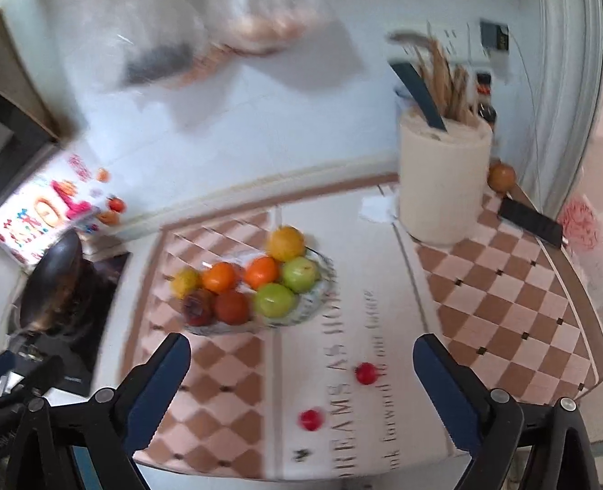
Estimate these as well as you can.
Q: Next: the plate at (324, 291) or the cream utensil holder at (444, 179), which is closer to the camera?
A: The cream utensil holder, I think.
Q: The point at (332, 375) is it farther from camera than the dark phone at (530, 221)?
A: No
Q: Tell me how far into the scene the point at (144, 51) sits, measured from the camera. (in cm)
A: Around 28.6 centimetres.
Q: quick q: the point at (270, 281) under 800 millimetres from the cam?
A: Yes
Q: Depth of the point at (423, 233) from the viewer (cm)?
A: I'd say 45.5 centimetres.
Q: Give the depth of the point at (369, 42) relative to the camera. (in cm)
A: Looks like 40.1 centimetres.
